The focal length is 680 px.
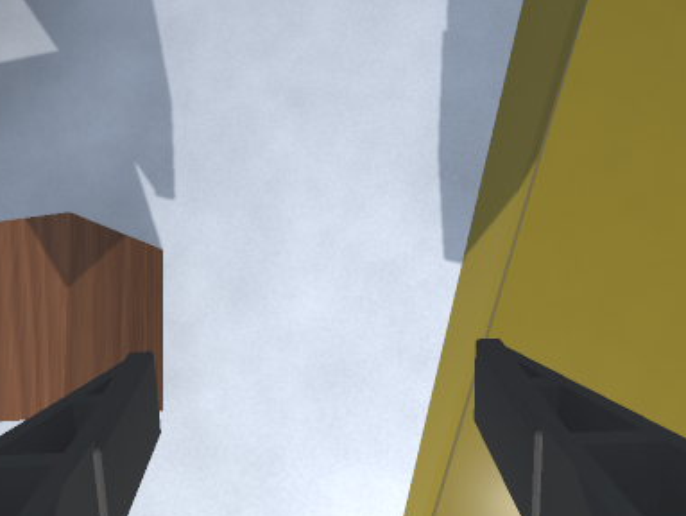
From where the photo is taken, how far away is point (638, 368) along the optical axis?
2.936 ft

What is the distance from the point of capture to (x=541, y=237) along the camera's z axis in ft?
3.116

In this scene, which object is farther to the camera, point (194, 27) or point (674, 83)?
point (674, 83)

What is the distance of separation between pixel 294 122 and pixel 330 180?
0.021 m

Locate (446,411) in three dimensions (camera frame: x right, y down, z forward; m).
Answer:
(0.026, 0.039, 0.176)

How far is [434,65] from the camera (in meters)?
0.192

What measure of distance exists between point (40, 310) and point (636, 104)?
95.8 centimetres

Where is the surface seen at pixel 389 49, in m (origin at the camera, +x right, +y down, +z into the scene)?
(0.014, -0.061, 0.196)

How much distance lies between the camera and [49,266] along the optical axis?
6.09 inches

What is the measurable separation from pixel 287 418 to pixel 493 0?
12.9 centimetres

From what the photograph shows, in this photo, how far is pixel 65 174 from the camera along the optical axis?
213 millimetres

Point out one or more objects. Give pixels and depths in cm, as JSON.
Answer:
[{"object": "block", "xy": [18, 318], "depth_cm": 15.4}]

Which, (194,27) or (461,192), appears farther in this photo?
(194,27)

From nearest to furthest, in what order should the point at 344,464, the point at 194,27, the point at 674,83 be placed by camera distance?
the point at 344,464, the point at 194,27, the point at 674,83

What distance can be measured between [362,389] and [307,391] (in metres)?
0.015

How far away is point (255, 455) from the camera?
0.602ft

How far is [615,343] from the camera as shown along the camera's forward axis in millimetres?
906

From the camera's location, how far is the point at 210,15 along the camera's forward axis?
0.212 meters
